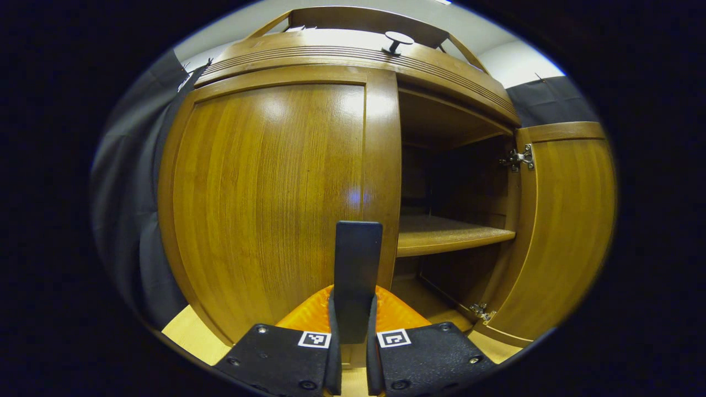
Input: What distance separates the spot at 311,250 from the spot at 296,208? Measure in m. Digits only.
Output: 0.043
Input: Depth estimate for the spot at 311,250, please. Measure in m. Digits only.
Output: 0.148
Input: In the actual world, the spot at 331,329 is how far from the spot at 374,159? Measure in m. Digits only.
Output: 0.143
Input: What depth would a depth sensor at the camera report for the spot at 293,182? Measure in m. Digits only.
Output: 0.142
Input: Estimate depth: the spot at 438,283. Measure in m. Digits only.
Output: 0.453
Input: Which one is deeper in the image, the spot at 331,329 or the spot at 443,84?
Output: spot at 443,84
Input: What is the direct line distance between the spot at 293,182 and the spot at 438,283? Measure in m. Digits only.
Output: 0.546
